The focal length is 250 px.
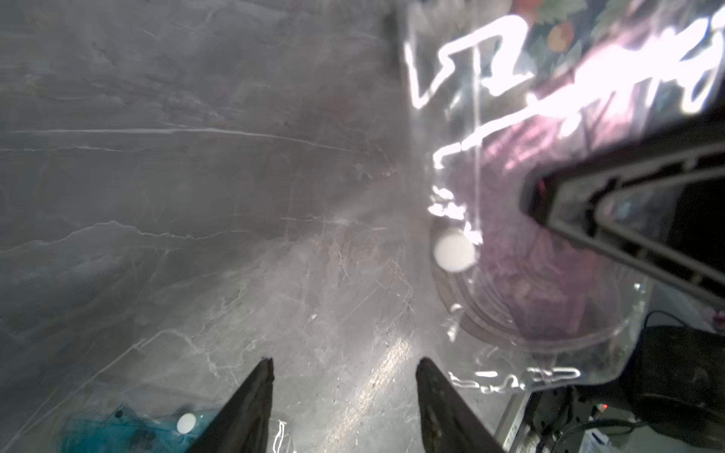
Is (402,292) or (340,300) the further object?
(402,292)

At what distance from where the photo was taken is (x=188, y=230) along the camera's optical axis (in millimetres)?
246

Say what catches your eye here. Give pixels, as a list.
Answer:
- white snap button [454,250]

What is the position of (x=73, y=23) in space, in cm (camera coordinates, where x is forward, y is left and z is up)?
(26.6, 29.2, 20.3)

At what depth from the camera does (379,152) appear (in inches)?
13.55

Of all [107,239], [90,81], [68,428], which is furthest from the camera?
[90,81]

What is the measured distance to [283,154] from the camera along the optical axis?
0.30 meters

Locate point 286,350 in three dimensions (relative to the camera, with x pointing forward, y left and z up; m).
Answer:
(0.243, 0.062, -0.111)

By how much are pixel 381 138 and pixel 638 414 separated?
1.206 ft

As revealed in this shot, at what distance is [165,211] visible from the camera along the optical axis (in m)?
0.24

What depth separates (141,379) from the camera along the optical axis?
0.20 metres

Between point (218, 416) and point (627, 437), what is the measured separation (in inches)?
15.72

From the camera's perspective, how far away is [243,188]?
0.897 feet

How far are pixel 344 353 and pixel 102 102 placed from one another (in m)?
0.34

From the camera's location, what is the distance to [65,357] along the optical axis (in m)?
0.19

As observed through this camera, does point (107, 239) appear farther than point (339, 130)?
No

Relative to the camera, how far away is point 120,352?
20.5 centimetres

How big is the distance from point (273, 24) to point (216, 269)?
31.9 centimetres
